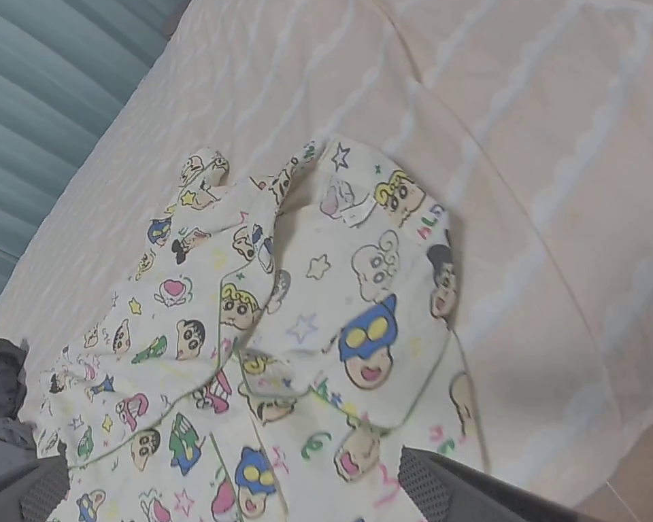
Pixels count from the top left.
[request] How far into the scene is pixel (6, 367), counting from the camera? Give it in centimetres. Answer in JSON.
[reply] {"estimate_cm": 55.8}
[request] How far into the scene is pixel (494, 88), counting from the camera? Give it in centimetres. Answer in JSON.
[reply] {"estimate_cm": 27.1}
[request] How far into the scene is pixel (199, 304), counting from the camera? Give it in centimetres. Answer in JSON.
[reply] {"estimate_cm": 33.4}
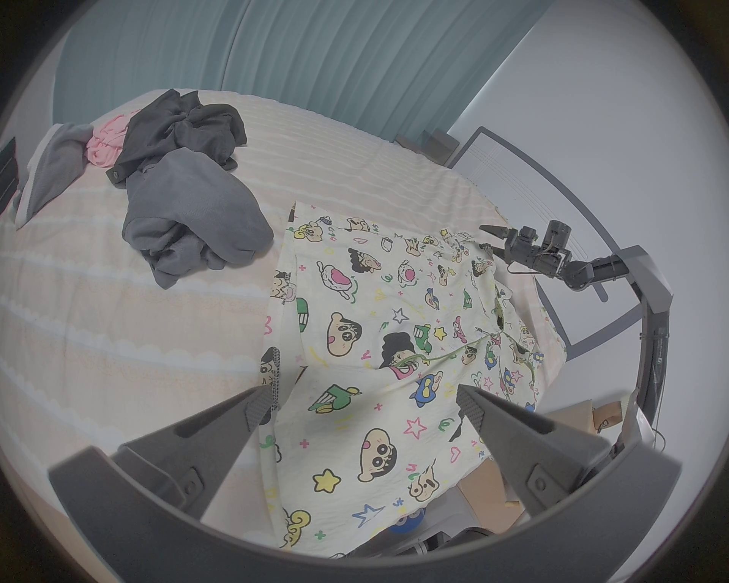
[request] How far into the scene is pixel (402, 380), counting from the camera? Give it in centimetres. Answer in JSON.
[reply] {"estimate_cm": 20.5}
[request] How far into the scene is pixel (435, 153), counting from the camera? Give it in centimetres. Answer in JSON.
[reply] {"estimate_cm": 131.7}
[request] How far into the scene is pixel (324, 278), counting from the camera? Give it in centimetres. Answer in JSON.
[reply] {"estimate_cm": 23.1}
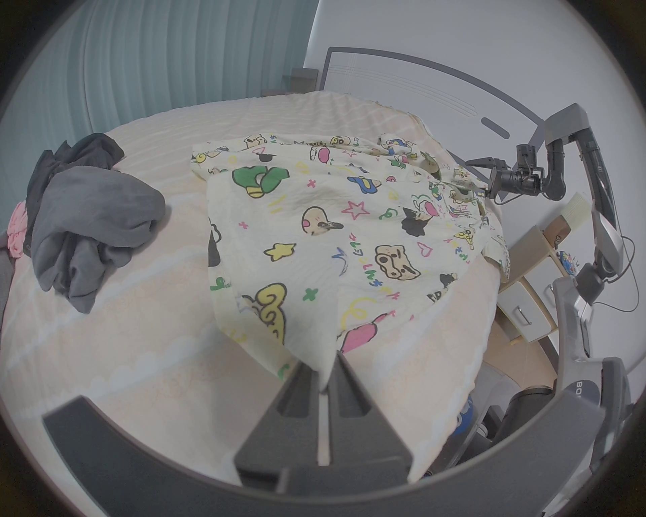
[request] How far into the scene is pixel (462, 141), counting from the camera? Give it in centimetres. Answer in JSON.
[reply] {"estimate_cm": 63.0}
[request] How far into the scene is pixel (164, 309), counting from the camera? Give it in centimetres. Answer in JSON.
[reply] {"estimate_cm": 9.7}
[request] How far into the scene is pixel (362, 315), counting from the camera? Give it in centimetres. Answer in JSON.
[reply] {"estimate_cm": 10.7}
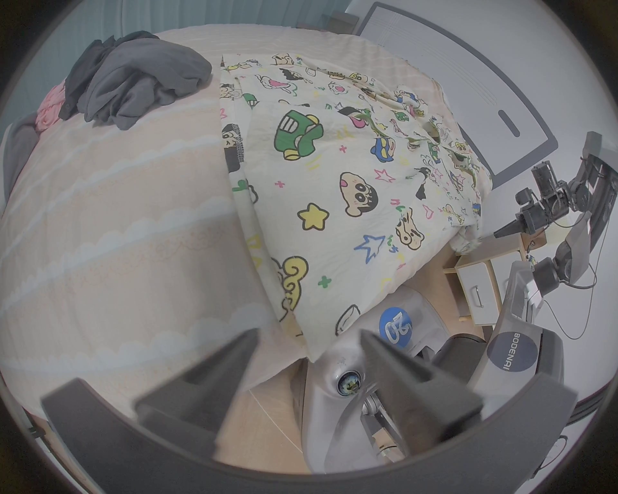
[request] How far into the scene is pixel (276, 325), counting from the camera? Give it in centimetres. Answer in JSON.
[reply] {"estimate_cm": 10.2}
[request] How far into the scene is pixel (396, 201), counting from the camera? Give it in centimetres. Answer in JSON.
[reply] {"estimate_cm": 15.4}
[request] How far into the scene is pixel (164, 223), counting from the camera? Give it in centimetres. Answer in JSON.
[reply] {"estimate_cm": 9.2}
